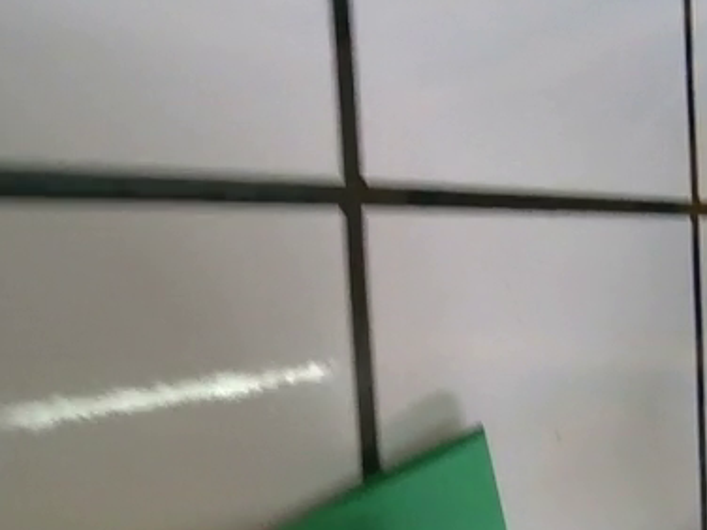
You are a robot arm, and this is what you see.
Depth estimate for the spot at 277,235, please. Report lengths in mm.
98 millimetres
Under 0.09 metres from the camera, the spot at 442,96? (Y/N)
N
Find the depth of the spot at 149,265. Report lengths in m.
0.087 metres
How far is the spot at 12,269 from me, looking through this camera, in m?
0.078 metres
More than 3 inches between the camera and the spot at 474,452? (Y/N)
Y
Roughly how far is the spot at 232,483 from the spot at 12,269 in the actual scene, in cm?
3.6 centimetres
